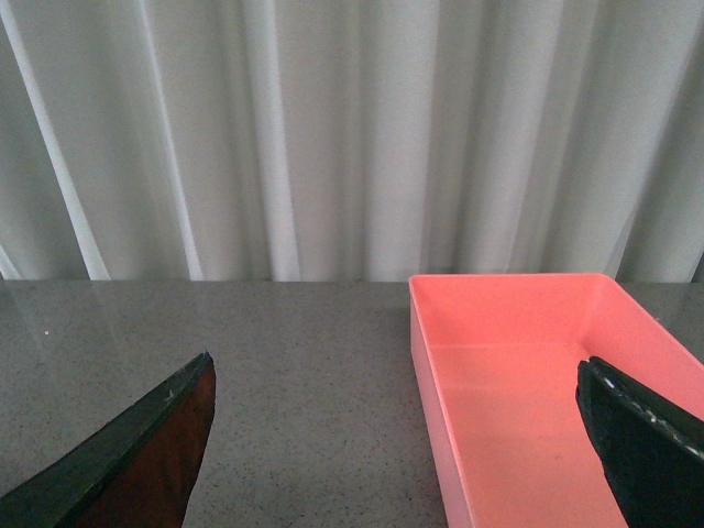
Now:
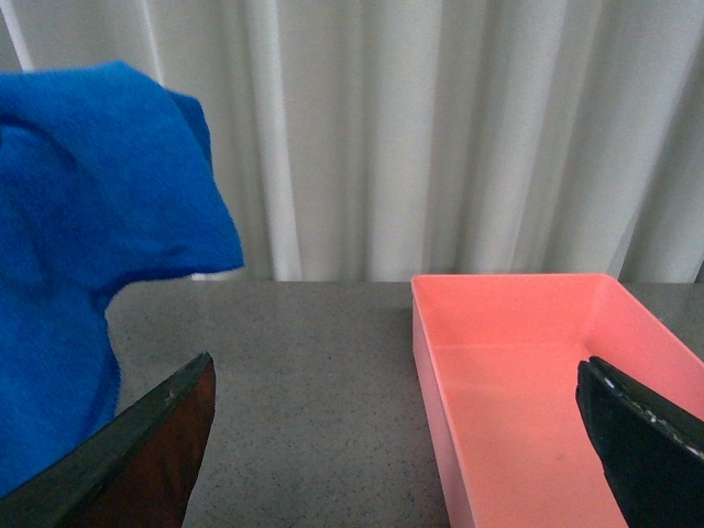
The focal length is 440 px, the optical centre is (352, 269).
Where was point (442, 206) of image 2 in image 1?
[440, 206]
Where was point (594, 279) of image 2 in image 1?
[591, 279]
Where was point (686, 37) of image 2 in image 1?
[682, 38]
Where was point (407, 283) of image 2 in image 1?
[405, 283]
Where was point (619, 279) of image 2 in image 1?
[616, 279]
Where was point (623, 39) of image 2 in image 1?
[619, 39]
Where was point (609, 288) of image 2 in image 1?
[606, 288]
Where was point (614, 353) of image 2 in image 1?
[611, 352]
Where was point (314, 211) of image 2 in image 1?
[312, 212]
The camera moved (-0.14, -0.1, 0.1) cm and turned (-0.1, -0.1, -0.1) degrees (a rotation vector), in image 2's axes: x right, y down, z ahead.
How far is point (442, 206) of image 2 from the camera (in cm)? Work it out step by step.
Same point in image 1: (440, 206)
Lens distortion: small
Corrected for the turn = (440, 206) rotated by (0.1, 0.1, 0.1) degrees = (441, 205)
Parallax in x = 441 - 442 = -1 px, too small to triangulate
Estimated depth ~ 69.1 cm
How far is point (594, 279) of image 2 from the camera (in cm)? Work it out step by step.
Same point in image 1: (591, 279)
Lens distortion: small
Corrected for the turn = (591, 279) rotated by (0.1, 0.1, 0.1) degrees = (592, 279)
Parallax in x = 592 - 594 = -2 px, too small to triangulate
Estimated depth ~ 53.4 cm
